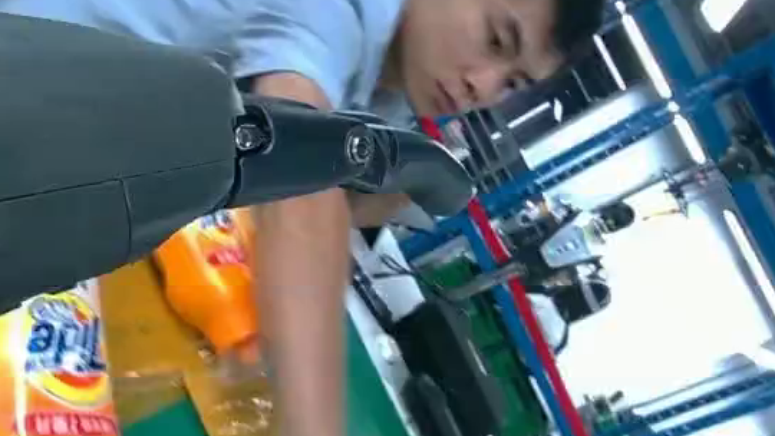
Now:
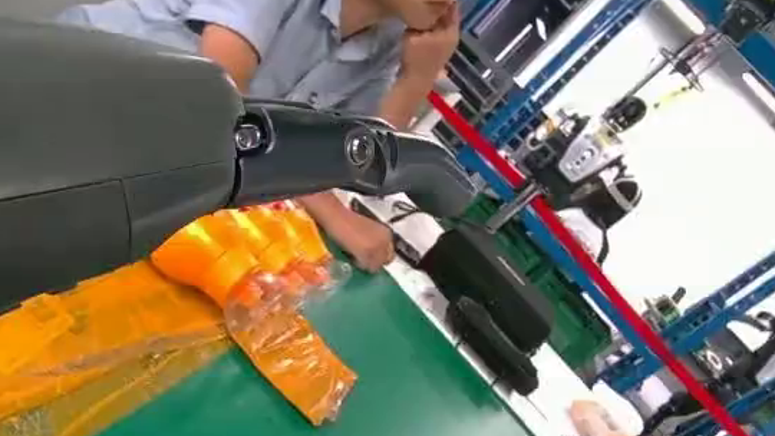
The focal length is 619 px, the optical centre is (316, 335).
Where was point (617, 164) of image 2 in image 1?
[595, 262]
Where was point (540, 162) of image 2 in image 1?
[525, 240]
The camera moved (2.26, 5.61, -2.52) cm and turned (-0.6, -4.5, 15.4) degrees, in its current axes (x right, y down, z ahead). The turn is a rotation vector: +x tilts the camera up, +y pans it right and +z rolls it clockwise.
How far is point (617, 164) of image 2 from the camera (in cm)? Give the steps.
In image 1: (595, 262)
Lens distortion: small
Without the rotation = (595, 262) rotated by (0.6, 4.5, -15.4) degrees = (624, 172)
Shift in y = 172 − 164 = 8 px, too small to triangulate
Depth by eye ≈ 355.0 cm
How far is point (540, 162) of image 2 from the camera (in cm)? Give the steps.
In image 1: (525, 240)
Lens distortion: small
Without the rotation = (525, 240) rotated by (0.6, 4.5, -15.4) degrees = (546, 170)
Shift in y = 170 − 162 = 8 px, too small to triangulate
Depth by eye ≈ 360.5 cm
